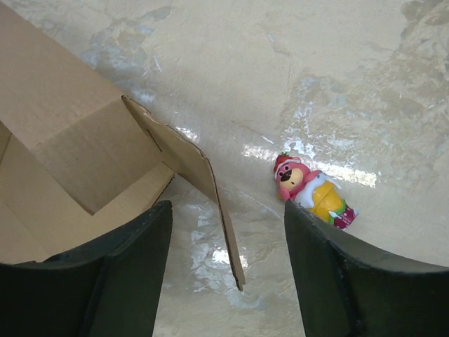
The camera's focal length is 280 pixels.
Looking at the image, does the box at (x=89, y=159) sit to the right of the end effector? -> no
